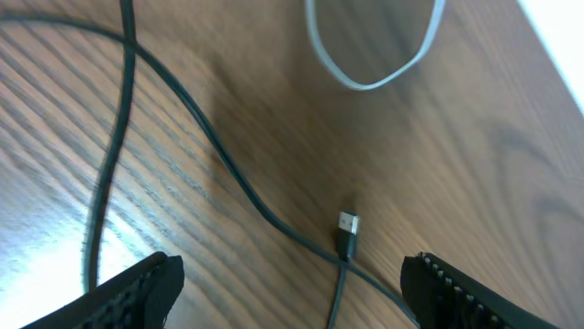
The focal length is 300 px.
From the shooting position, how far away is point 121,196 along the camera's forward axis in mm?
168

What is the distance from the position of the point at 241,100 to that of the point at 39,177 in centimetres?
11.5

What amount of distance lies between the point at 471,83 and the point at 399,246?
0.146 m

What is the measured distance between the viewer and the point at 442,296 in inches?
3.13

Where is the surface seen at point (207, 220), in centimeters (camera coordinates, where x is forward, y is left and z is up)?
(18.4, 5.2, -3.4)

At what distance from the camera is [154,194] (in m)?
0.174

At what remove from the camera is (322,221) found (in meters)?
0.207

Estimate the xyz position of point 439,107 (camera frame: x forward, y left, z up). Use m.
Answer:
(0.234, -0.116, 0.045)

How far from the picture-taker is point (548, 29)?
10.27 inches

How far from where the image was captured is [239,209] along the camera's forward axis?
0.189m

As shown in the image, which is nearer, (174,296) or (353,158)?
(174,296)

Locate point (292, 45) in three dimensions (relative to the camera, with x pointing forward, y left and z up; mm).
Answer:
(195, 0, 78)

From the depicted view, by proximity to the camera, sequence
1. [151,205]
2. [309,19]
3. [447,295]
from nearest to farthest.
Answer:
[447,295], [151,205], [309,19]

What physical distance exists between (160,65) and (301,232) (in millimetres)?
136

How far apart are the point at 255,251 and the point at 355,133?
0.347ft

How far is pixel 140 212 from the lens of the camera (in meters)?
0.172

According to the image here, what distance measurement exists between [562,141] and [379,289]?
0.232 metres

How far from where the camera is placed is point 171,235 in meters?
0.178

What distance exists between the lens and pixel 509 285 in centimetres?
26.8

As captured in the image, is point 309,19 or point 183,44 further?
point 309,19

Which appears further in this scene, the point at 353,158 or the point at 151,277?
the point at 353,158

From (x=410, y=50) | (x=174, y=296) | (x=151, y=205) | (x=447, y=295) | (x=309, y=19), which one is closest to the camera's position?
(x=447, y=295)

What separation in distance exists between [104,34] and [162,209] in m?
0.102
